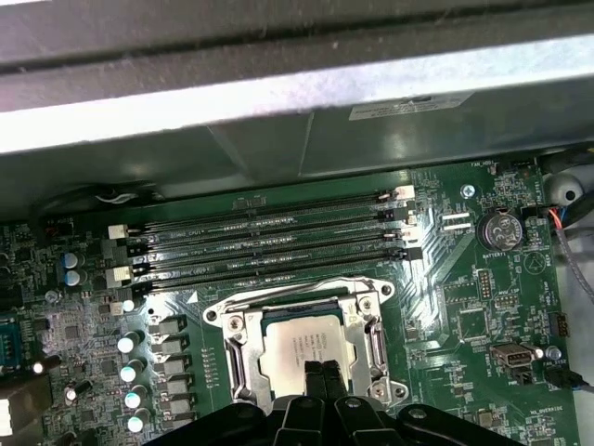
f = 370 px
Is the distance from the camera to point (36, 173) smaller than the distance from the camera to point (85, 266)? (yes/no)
yes
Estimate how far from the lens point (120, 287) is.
approx. 0.185 m
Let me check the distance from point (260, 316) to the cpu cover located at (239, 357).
approx. 0.024 m
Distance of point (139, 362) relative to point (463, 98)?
approx. 0.191 m
